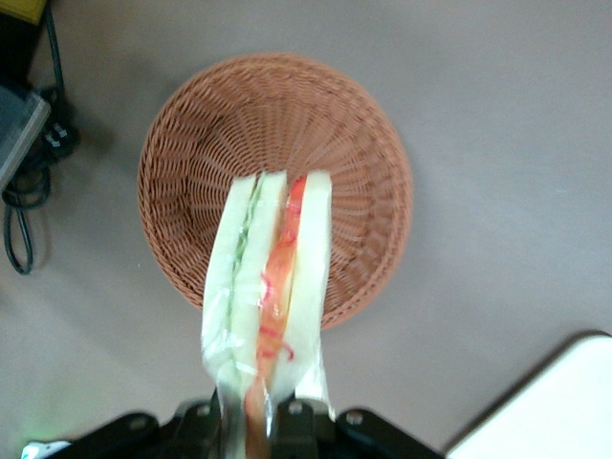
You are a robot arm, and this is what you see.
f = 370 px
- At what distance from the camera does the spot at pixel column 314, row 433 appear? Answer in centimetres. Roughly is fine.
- Roughly 10 cm
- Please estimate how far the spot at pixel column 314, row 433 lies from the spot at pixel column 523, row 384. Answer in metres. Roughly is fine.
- Roughly 0.44 m
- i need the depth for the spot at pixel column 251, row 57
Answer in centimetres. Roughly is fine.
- Roughly 35 cm
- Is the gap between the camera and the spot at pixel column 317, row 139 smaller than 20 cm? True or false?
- False
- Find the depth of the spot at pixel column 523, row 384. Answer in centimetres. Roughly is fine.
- Roughly 43 cm
